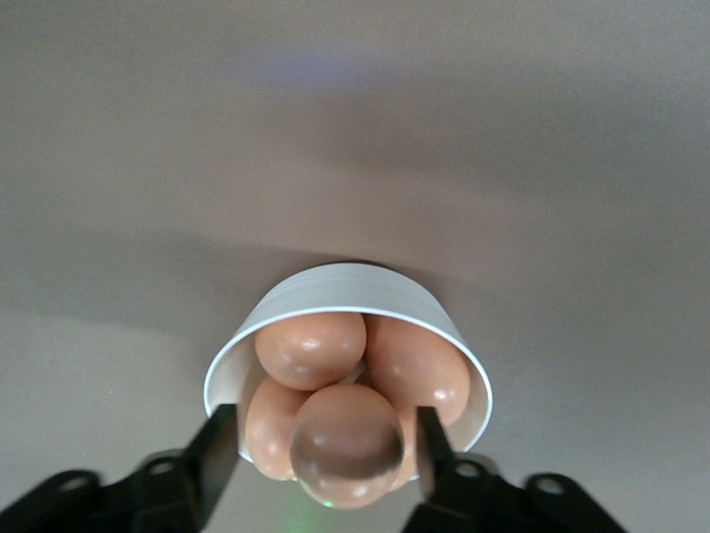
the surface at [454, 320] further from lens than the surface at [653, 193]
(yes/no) yes
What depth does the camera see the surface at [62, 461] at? The surface at [62, 461] sits about 284 mm away.
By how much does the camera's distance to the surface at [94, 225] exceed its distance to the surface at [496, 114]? By about 28 mm.
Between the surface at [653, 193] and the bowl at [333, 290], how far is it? Somewhere around 130 mm.
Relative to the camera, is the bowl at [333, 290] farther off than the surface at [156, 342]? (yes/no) no
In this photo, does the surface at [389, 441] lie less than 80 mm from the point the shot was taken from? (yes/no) no
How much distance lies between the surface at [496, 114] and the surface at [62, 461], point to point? Roughly 335 mm.
